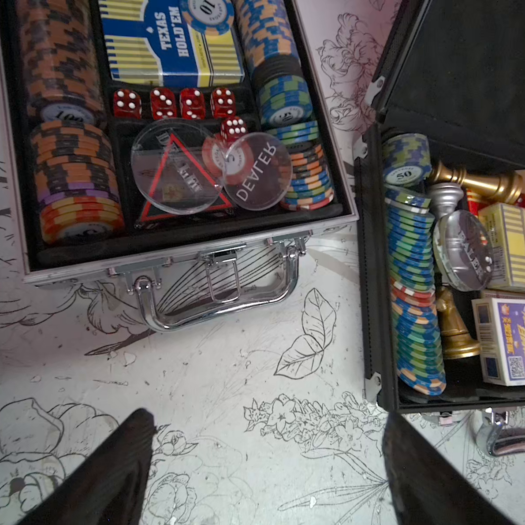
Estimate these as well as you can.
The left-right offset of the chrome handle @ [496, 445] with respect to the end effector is 18.2 centimetres right.
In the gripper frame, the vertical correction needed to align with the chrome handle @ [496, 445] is 14.5 centimetres down.
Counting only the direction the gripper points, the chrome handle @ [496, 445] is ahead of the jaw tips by 8.7 centimetres.
